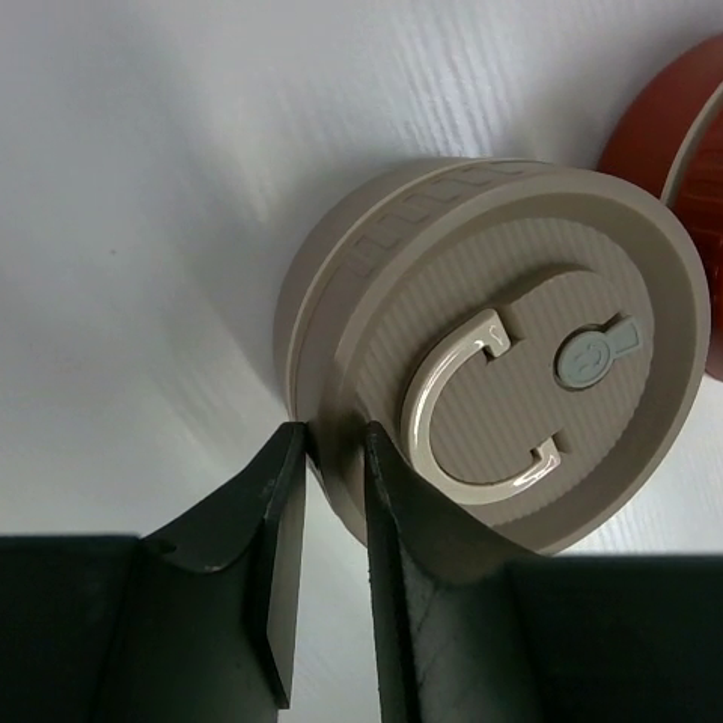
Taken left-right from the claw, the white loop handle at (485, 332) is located 36 millimeters to the right.
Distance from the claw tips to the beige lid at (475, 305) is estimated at 48 millimeters.
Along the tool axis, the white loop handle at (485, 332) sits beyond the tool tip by 13 millimeters.
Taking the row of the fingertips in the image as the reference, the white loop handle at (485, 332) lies above it.
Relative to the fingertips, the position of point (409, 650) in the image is lower.
